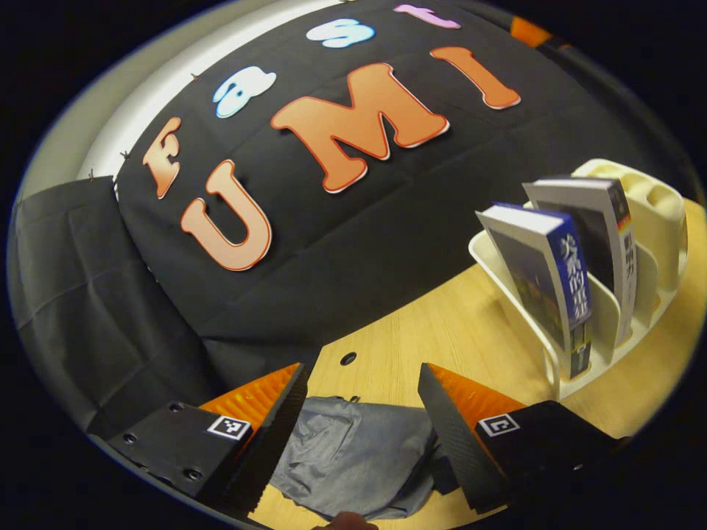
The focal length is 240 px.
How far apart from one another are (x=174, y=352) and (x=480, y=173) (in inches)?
46.16

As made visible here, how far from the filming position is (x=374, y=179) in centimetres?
54.1

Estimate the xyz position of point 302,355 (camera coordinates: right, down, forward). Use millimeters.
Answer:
(-189, 376, 788)

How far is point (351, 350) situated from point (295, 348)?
0.889 ft

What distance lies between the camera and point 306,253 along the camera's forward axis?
0.640 meters

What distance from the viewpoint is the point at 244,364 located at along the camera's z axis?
0.802 metres

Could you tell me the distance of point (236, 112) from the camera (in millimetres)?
505

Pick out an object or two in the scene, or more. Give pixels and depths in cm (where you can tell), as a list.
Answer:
- white-spined book [605,242]
- grey schoolbag [359,456]
- blue-spined book [550,280]
- cream bookshelf [647,280]
- wooden table [432,331]: 47.3 cm

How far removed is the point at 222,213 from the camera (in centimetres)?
62.0

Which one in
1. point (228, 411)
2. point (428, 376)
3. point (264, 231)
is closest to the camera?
point (228, 411)

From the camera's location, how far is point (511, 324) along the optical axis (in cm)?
32.9

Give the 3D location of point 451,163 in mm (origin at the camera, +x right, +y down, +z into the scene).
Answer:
(243, -290, 501)

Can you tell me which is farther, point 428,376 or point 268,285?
point 268,285

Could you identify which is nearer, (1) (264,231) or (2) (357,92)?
(2) (357,92)

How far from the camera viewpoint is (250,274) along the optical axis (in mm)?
685

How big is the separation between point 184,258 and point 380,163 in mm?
723

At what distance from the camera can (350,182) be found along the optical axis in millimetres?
547

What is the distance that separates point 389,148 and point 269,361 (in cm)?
90.5
